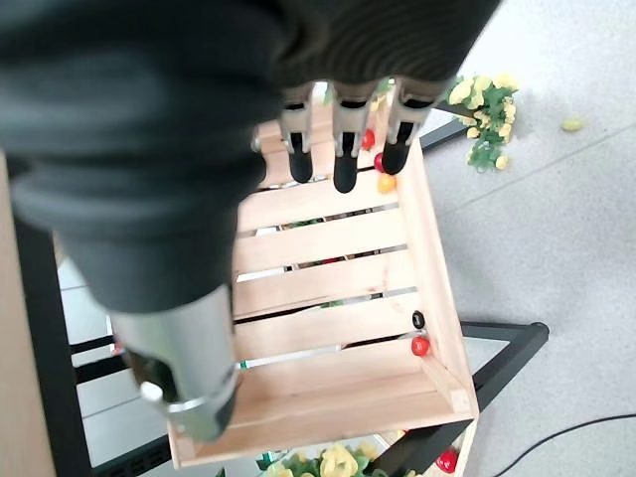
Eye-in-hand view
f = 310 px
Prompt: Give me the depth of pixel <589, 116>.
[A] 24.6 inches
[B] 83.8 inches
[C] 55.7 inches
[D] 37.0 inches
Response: A

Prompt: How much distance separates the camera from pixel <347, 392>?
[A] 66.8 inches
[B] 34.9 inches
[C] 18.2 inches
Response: C

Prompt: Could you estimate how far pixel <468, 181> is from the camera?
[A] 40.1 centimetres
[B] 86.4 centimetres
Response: B

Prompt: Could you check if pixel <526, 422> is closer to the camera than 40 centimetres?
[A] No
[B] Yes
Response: A

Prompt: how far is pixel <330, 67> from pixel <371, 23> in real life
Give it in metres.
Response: 0.015 metres

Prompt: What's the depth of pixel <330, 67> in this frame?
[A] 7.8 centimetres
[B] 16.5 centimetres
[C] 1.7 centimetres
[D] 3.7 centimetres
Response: A

